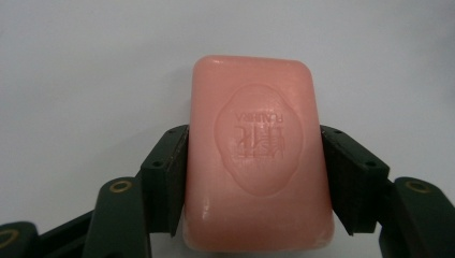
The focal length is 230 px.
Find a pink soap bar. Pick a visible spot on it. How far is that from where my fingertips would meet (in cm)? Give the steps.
Where the fingertips would meet: pixel (248, 142), depth ≈ 11.2 cm
Pink soap bar: pixel (258, 156), depth ≈ 7.9 cm
Forward = object depth - fingertip depth = 7.9 - 11.2 = -3.3 cm
Right of the fingertips ≈ 0.0 cm
Down from the fingertips ≈ 0.3 cm
Straight-line distance = sqrt(forward^2 + right^2 + down^2) = sqrt((-3.3)^2 + 0.0^2 + 0.3^2) = 3.3 cm
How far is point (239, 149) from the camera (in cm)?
7.9
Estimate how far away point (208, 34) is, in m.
0.14
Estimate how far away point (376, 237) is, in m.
0.10
